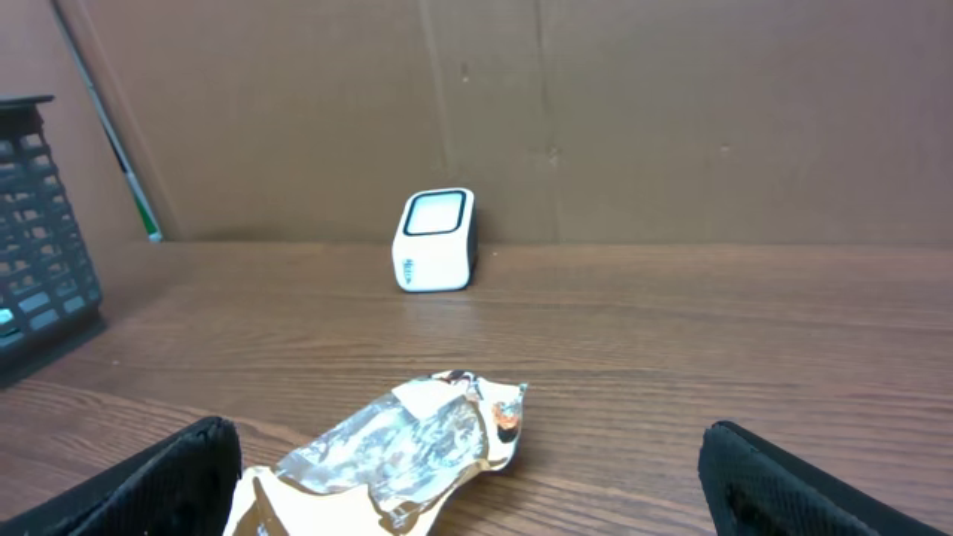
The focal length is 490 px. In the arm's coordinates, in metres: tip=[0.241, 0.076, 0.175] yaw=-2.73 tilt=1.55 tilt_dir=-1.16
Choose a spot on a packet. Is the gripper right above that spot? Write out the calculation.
Packet: at (365, 483)
Going straight down, the gripper lands: below the picture
Offset right in the picture ≈ -0.088 m
Offset up in the picture ≈ 0.132 m
Picture right, in the arm's axes = (cos(yaw), sin(yaw)) = (cos(-2.73), sin(-2.73)) = (-0.916, -0.400)
Picture up, in the arm's axes = (-sin(yaw), cos(yaw)) = (0.400, -0.916)
Move = offset right * picture right + offset up * picture up = -0.088 * (-0.916, -0.400) + 0.132 * (0.400, -0.916) = (0.133, -0.086) m
Goal = tip + move = (0.241, 0.076) + (0.133, -0.086) = (0.374, -0.010) m
Distance to move = sqrt(0.133^2 + (-0.086)^2) = 0.158 m
Lined up (within 0.02 m)? 0.158 >= 0.02, so no
